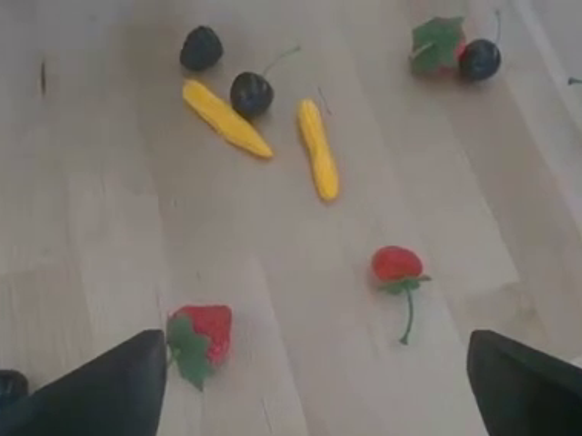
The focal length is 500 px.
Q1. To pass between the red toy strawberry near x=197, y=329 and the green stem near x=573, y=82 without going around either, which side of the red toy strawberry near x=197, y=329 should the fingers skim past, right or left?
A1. right

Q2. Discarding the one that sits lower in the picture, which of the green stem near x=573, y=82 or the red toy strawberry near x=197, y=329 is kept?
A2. the green stem

